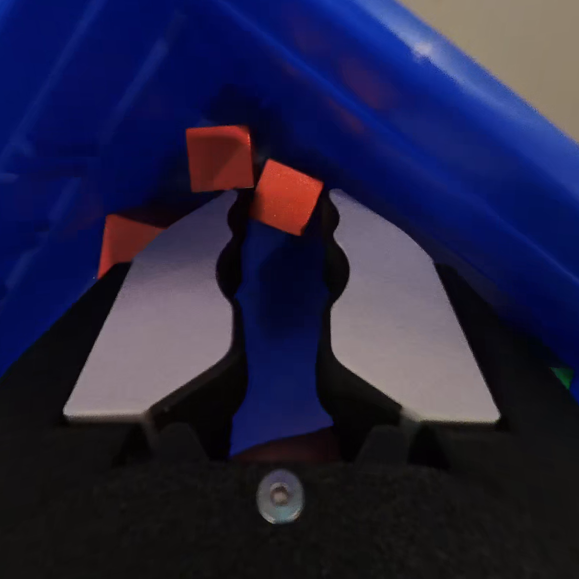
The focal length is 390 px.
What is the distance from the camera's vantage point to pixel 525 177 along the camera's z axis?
50mm

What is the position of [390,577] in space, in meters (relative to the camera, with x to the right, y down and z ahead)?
(0.011, 0.030, 0.049)

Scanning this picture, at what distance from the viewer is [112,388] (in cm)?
6.9

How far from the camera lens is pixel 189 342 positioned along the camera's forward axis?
0.251 ft

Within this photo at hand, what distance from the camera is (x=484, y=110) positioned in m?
0.043

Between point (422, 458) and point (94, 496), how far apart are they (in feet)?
0.160

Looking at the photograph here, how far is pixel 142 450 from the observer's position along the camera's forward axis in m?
0.069

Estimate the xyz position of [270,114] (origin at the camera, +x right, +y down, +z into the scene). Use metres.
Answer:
(-0.007, -0.063, 0.131)

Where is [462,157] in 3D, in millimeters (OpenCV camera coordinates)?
(26, -20, 57)

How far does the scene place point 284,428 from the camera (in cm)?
18.3

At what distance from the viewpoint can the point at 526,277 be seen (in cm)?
9.8

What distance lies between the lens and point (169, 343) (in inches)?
3.00

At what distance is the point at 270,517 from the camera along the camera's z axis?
54 mm

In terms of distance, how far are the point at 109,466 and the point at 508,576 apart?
0.051 meters

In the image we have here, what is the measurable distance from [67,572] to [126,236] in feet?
0.308
